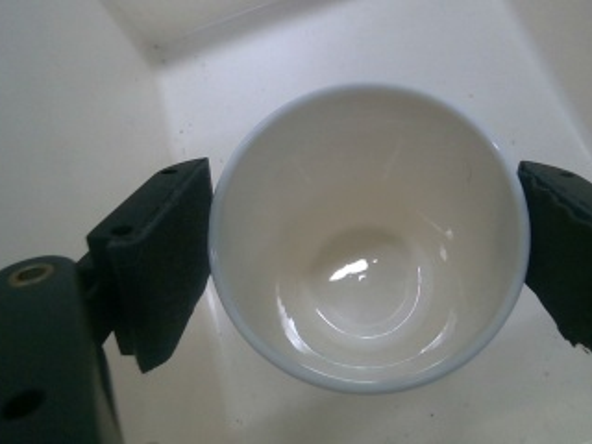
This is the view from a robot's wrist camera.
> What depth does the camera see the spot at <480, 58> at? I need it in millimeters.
206 millimeters
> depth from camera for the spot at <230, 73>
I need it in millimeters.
235 millimeters
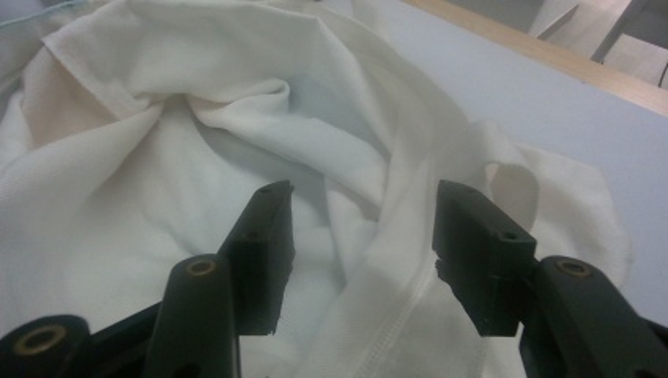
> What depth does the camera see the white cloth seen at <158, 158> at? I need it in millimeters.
209 millimeters
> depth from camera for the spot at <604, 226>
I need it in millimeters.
162 millimeters
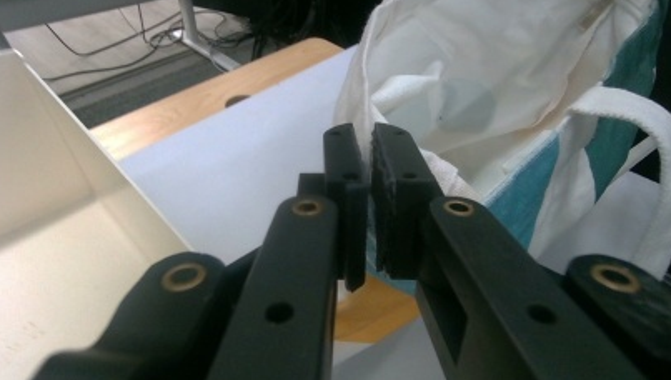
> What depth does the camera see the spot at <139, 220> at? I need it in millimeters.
241 millimeters
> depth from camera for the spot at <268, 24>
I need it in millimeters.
1843 millimeters
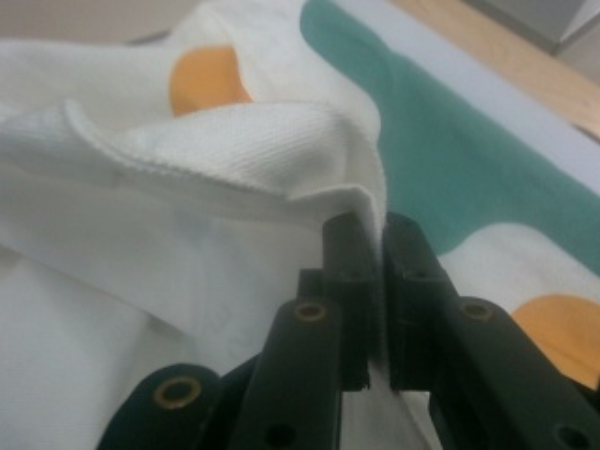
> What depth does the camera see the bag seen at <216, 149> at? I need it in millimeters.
95 millimeters
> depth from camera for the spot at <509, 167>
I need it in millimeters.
169 millimeters
